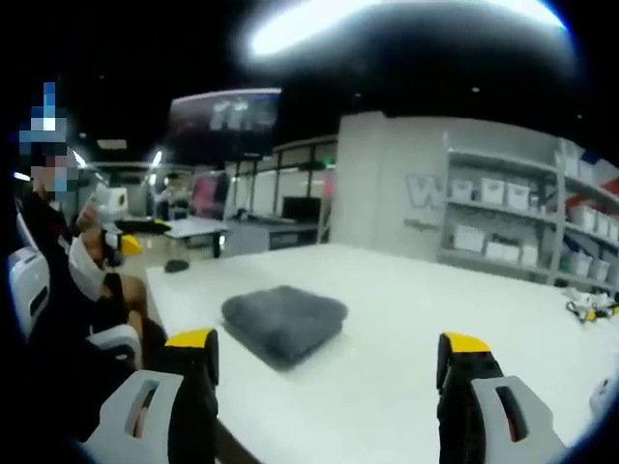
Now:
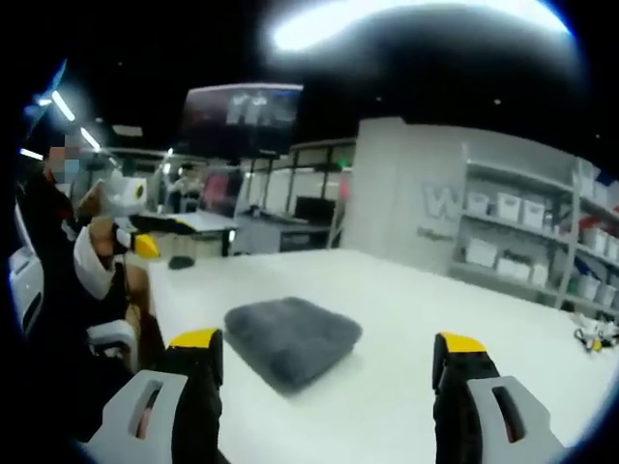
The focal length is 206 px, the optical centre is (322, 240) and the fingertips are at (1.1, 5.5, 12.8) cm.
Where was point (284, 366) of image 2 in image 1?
[277, 345]
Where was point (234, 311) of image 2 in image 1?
[229, 301]
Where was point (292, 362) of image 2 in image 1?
[285, 340]
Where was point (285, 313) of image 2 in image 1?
[277, 299]
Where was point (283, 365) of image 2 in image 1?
[276, 344]
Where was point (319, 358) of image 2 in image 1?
[310, 336]
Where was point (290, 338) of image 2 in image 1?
[282, 320]
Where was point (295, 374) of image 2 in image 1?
[287, 351]
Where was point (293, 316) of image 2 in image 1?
[284, 301]
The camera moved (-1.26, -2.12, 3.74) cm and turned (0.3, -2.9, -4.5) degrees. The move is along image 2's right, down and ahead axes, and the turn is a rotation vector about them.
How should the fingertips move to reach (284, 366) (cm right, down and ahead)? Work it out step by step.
In image 1: (277, 345)
Lens distortion: too large to triangulate
Estimated depth ≈ 23.7 cm
Right of the camera ≈ -5.0 cm
Down from the camera ≈ 17.0 cm
From the fingertips = (right, down, depth) − fingertips = (-5.0, 17.0, 23.7) − (1.1, 5.5, 12.8) = (-6.1, 11.5, 10.9) cm
Between the fingers? no
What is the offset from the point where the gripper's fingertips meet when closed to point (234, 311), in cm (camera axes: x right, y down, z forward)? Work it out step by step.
In image 1: (229, 301)
Lens distortion: too large to triangulate
Estimated depth ≈ 32.7 cm
Right of the camera ≈ -15.6 cm
Down from the camera ≈ 12.6 cm
From the fingertips = (right, down, depth) − fingertips = (-15.6, 12.6, 32.7) − (1.1, 5.5, 12.8) = (-16.7, 7.1, 19.9) cm
Between the fingers? no
